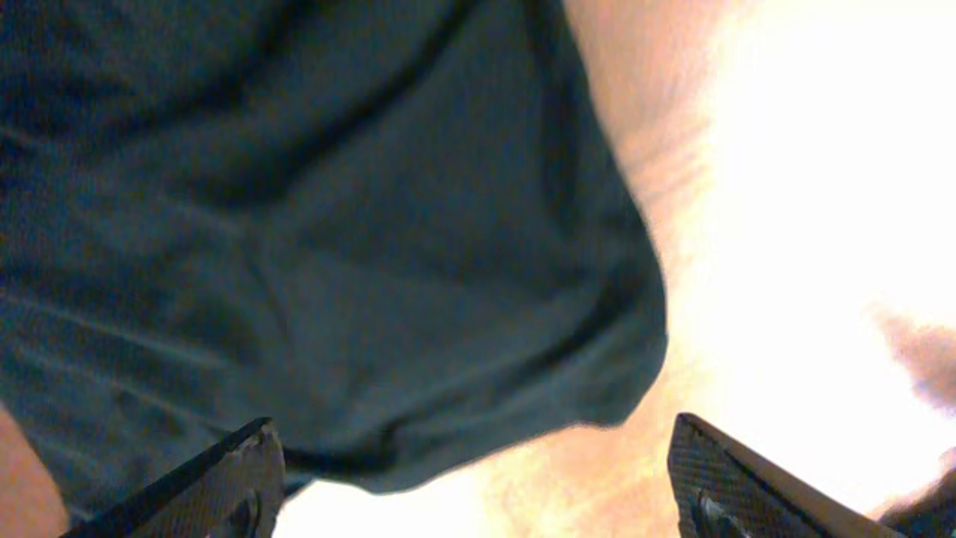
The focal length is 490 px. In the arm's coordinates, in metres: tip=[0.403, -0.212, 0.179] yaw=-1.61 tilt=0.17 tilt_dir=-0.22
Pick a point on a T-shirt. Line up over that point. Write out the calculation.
T-shirt: pixel (326, 244)
Spot straight below the gripper: (468, 234)
Offset right in the picture: about -0.079 m
Offset up in the picture: about -0.006 m
Picture right, in the arm's axes = (cos(yaw), sin(yaw)) = (cos(-1.61), sin(-1.61)) = (-0.039, -0.999)
Picture up, in the arm's axes = (-sin(yaw), cos(yaw)) = (0.999, -0.039)
Move = offset right * picture right + offset up * picture up = -0.079 * (-0.039, -0.999) + (-0.006) * (0.999, -0.039) = (-0.003, 0.079) m
Target = tip + move = (0.403, -0.212) + (-0.003, 0.079) = (0.400, -0.133) m
Distance to move = sqrt((-0.003)^2 + 0.079^2) = 0.079 m
Lined up already (within 0.02 m)? 0.079 >= 0.02, so no
